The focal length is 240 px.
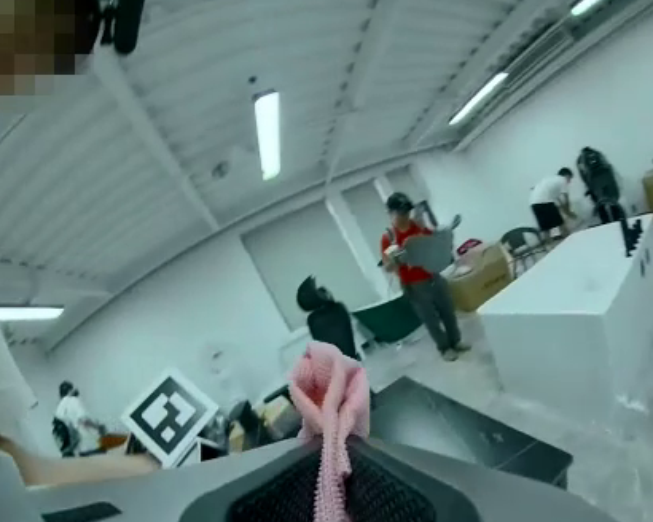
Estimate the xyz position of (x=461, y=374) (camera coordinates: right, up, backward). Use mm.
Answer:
(1088, -872, -1606)

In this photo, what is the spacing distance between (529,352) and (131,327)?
452.5cm

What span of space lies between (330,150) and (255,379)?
346.9cm

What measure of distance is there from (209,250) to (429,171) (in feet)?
13.717

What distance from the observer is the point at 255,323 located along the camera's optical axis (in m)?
3.350

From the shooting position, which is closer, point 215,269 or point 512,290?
point 512,290

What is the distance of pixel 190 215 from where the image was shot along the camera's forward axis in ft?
10.048

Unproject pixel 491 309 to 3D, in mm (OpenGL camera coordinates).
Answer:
(917, -234, -1151)

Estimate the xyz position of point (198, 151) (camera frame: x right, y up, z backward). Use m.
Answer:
(-1.264, 1.132, -2.257)

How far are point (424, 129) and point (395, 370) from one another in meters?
3.861

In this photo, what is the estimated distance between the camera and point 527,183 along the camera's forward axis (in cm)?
360.3

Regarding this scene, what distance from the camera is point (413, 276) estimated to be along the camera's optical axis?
6.651ft

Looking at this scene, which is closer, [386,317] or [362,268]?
[386,317]

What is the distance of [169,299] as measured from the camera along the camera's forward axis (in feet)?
10.485

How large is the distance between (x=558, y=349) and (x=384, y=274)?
3181 millimetres

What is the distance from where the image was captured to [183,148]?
6.910 feet

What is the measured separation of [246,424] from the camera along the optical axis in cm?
44.2

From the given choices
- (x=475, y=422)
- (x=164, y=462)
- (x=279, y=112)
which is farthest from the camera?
(x=279, y=112)

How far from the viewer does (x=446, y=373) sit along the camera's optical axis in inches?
68.82

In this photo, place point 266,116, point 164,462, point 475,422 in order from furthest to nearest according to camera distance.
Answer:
1. point 266,116
2. point 475,422
3. point 164,462

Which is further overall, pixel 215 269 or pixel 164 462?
pixel 215 269

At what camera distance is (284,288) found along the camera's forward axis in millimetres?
3653

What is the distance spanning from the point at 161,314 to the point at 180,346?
55.9 centimetres
